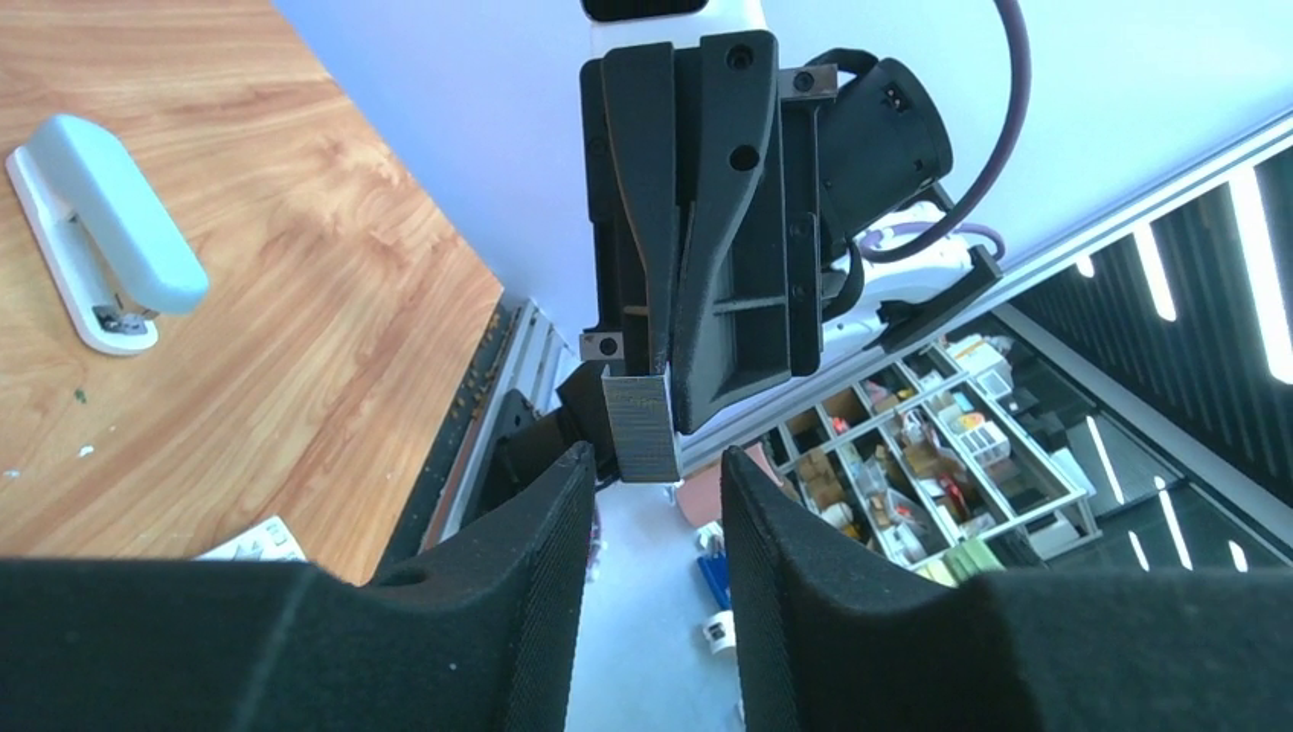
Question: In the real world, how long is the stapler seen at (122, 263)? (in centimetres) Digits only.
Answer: 9.2

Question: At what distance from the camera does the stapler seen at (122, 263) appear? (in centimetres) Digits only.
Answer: 27.1

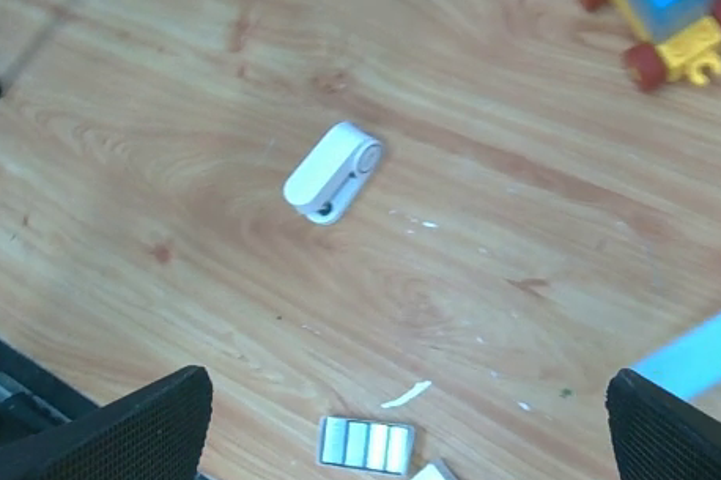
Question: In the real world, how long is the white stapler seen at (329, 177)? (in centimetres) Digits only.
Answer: 6.2

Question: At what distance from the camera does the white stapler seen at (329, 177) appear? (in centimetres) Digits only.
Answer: 41.1

